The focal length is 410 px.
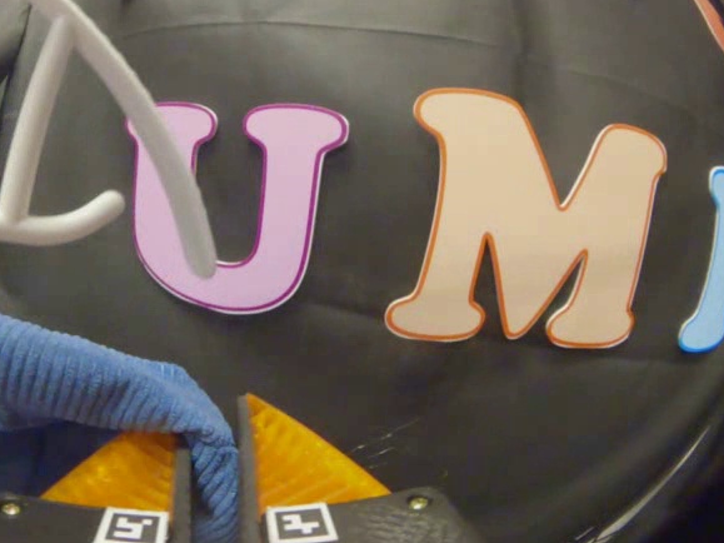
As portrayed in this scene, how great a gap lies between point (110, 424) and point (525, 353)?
462mm

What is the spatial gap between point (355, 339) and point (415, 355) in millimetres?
76

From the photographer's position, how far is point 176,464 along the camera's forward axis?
90 millimetres

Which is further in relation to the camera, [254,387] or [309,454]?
[254,387]

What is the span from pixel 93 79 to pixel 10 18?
0.979 feet

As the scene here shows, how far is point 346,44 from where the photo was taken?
1.318ft

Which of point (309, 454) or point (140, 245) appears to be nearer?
point (309, 454)

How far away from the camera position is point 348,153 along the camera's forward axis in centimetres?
42.0

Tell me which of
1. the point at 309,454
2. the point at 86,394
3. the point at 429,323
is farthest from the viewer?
the point at 429,323

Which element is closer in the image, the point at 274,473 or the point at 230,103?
the point at 274,473

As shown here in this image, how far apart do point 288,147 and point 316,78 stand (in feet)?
0.34

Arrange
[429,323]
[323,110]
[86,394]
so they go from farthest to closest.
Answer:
[429,323] → [323,110] → [86,394]

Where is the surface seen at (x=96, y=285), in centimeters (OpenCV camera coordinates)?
(-36.5, 3.1, 46.2)

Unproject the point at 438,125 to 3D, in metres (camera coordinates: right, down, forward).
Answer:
(0.091, -0.166, 0.390)

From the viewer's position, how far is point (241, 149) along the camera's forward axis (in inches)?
16.90

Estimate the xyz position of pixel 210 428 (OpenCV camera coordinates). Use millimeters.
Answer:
(-42, 57, 108)

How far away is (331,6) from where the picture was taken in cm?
39.8

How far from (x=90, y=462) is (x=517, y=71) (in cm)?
52.5

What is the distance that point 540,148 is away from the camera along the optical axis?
404 millimetres

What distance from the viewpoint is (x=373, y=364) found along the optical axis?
46.1 centimetres

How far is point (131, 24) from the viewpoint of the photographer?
40.6cm

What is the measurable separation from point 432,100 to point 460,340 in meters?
0.30

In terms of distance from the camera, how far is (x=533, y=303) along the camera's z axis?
43.9cm
